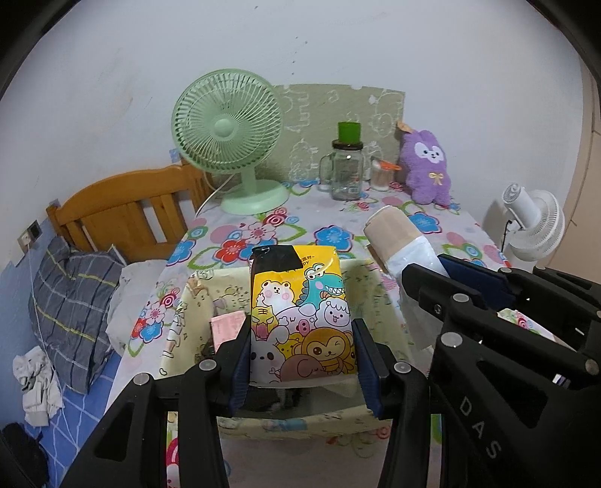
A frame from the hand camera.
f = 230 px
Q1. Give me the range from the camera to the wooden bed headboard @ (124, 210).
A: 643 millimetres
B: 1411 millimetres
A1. A: 643 millimetres

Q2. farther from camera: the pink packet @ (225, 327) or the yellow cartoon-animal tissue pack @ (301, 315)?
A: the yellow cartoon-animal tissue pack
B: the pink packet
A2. B: the pink packet

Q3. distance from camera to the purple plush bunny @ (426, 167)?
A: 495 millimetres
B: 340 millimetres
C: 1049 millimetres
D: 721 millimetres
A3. A: 495 millimetres

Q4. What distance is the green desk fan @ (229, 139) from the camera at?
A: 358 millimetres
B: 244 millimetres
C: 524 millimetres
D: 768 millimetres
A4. A: 358 millimetres

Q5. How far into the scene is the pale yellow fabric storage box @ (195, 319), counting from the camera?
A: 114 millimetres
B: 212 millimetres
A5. B: 212 millimetres

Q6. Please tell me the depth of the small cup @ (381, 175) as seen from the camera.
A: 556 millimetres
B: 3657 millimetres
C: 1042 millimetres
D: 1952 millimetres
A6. A: 556 millimetres

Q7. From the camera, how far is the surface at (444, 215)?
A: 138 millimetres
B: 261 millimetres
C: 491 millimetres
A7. C: 491 millimetres

